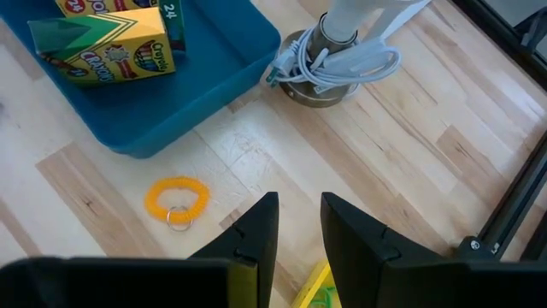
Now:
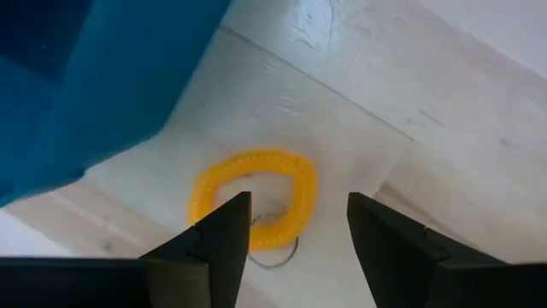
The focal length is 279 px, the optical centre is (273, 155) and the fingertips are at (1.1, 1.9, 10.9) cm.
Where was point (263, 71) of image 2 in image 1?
[203, 152]
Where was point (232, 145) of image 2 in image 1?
[178, 173]
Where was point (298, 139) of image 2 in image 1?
[207, 181]
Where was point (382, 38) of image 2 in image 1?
[251, 155]
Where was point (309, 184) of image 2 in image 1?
[205, 199]
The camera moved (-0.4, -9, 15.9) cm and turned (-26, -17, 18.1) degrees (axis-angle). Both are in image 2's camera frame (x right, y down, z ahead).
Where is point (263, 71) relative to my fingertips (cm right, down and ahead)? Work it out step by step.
Same point in image 1: (203, 152)
Lens distortion: small
Corrected for the turn = (203, 152) rotated by (26, 17, -18.1) degrees = (266, 30)
Shift in y = 30 - 71 = -41 px
Pixels from centre = 30 - 155 = -125 px
Depth = (focal length * move down - pixels from centre * move ahead) / shift = (279 * (-9) - (-125) * 15.9) / (-41) = (-2511 - (-1987.5)) / (-41) = -523.5 / (-41) = 12.8 cm
Right of the camera = (x - centre x) * depth / focal length = (263 - 273) * 12.8 / 279 = -0.5 cm
Down from the camera = (y - centre y) * depth / focal length = (71 - 155) * 12.8 / 279 = -3.9 cm
From the fingertips = (right, down, depth) - fingertips = (-0.5, -3.9, 12.8) - (1.1, 1.9, 10.9) = (-1.6, -5.8, 1.9) cm
Between the fingers? no
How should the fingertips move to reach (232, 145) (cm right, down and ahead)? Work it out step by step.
Same point in image 1: (178, 173)
Lens distortion: small
Corrected for the turn = (178, 173) rotated by (26, 17, -18.1) degrees = (251, 61)
Shift in y = 61 - 145 = -84 px
Pixels from centre = 61 - 155 = -94 px
Depth = (focal length * move down - pixels from centre * move ahead) / shift = (279 * (-9) - (-94) * 15.9) / (-84) = (-2511 - (-1494.6)) / (-84) = -1016.4 / (-84) = 12.1 cm
Right of the camera = (x - centre x) * depth / focal length = (232 - 273) * 12.1 / 279 = -1.8 cm
Down from the camera = (y - centre y) * depth / focal length = (145 - 155) * 12.1 / 279 = -0.4 cm
From the fingertips = (right, down, depth) - fingertips = (-1.8, -0.4, 12.1) - (1.1, 1.9, 10.9) = (-2.9, -2.3, 1.2) cm
Between the fingers? no
